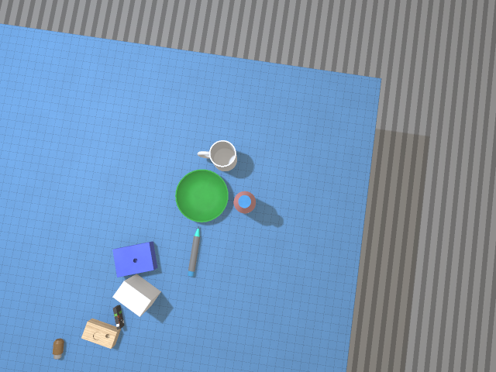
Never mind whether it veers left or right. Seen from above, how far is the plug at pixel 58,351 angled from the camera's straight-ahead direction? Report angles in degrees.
2
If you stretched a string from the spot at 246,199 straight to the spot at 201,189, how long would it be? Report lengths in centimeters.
21
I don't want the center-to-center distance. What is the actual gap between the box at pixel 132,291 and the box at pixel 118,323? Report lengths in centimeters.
4
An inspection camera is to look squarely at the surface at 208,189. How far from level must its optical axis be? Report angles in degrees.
90
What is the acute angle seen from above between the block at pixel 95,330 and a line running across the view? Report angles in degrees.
19
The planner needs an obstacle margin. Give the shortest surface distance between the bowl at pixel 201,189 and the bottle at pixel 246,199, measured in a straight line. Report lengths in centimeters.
2
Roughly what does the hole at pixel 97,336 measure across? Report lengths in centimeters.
2
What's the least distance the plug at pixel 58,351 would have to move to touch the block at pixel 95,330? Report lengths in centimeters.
6
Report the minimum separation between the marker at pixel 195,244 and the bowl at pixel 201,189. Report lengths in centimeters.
2
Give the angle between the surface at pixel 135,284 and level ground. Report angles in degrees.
89
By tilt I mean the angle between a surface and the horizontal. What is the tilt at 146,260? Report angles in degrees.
0
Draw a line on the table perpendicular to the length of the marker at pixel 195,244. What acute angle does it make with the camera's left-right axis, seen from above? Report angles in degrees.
8
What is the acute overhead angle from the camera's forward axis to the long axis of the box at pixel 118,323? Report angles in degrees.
14
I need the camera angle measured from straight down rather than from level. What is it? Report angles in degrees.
5
